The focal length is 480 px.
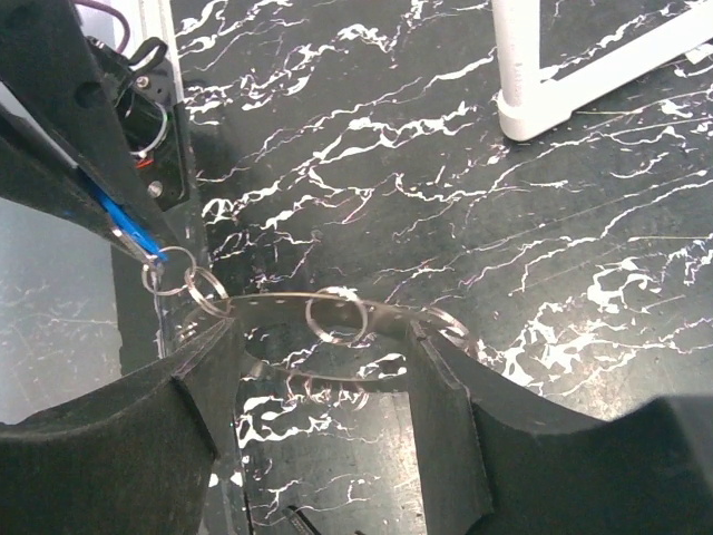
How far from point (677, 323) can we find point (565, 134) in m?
0.164

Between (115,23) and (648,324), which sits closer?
(648,324)

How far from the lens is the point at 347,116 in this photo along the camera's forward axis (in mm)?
464

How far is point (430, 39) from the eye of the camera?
0.453 meters

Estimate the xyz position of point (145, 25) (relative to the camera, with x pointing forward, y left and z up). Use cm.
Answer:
(60.4, 26.7, 30.7)

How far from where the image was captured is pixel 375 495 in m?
0.369

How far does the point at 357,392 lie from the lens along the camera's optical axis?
0.393 meters

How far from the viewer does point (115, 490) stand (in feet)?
0.209

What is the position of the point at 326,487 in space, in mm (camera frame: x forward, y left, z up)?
(383, 24, -176)

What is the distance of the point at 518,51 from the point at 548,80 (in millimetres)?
127

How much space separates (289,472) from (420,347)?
326 mm

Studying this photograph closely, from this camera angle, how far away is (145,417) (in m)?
0.075

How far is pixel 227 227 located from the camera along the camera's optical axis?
0.481 metres

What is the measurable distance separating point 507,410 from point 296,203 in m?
0.402

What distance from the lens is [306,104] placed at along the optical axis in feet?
1.590

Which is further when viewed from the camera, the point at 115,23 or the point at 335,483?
the point at 115,23

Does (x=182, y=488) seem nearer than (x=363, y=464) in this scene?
Yes
